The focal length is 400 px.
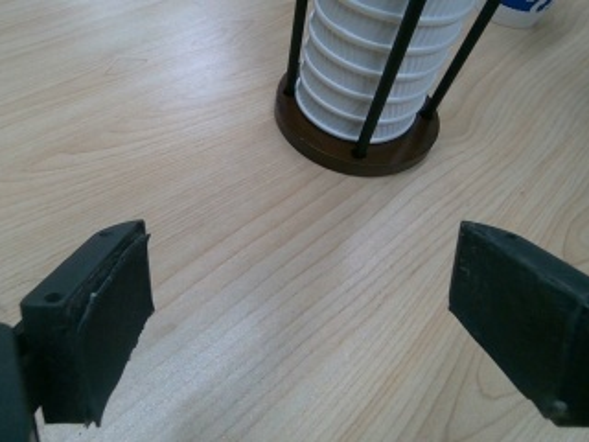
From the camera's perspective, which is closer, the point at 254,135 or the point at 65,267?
the point at 65,267

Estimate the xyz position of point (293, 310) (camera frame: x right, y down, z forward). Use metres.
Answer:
(-0.001, 0.042, 0.189)

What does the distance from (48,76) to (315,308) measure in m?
0.229

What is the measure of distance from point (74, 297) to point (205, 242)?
14.0 cm

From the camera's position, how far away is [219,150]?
23.8 cm

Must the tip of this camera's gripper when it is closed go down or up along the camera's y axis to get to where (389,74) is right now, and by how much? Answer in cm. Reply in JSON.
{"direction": "up", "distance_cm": 7.6}

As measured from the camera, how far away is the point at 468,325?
98 millimetres

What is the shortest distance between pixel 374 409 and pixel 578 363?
116 mm

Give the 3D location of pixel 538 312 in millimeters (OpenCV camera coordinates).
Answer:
(44, 17, 76)

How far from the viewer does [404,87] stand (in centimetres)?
21.6

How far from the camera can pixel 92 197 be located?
0.670 ft

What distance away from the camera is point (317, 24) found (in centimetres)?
21.0

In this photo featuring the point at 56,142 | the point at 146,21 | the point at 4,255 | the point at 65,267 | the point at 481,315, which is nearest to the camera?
the point at 65,267

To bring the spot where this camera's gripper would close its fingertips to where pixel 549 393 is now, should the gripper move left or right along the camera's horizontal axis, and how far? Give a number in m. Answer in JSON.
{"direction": "right", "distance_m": 0.046}

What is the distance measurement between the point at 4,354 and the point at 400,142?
9.22 inches

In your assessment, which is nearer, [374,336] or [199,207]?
[374,336]

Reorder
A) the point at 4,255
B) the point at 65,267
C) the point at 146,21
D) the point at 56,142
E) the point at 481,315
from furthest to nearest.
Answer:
the point at 146,21, the point at 56,142, the point at 4,255, the point at 481,315, the point at 65,267

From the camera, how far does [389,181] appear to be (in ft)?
0.809

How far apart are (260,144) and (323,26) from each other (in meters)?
0.075

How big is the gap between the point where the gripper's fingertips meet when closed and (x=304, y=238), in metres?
0.099

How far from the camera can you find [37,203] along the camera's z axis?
197mm

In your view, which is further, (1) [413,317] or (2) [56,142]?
(2) [56,142]

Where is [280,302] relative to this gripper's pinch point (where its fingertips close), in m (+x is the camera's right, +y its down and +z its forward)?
(-0.006, 0.031, 0.076)

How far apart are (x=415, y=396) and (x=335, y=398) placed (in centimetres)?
3.5

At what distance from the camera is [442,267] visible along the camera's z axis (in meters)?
0.218

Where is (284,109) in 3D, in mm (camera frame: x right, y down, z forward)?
(-7, -70, 252)

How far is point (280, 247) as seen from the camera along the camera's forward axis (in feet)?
0.681
